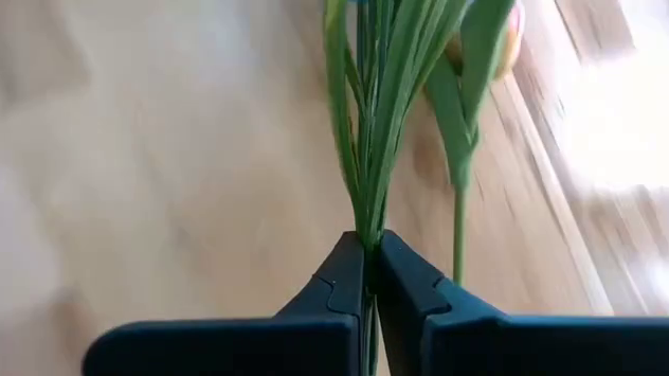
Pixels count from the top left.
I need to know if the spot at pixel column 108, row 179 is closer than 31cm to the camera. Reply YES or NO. YES
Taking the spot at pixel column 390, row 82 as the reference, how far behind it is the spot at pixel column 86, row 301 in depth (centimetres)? 3.1cm
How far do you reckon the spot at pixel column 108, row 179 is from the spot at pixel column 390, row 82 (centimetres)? 11.2cm
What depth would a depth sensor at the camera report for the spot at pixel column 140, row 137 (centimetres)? 13.6cm
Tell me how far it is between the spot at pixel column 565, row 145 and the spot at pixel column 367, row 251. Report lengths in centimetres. 15.2cm
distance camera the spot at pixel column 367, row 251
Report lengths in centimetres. 9.1cm
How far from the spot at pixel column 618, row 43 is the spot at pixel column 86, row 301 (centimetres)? 29.3cm
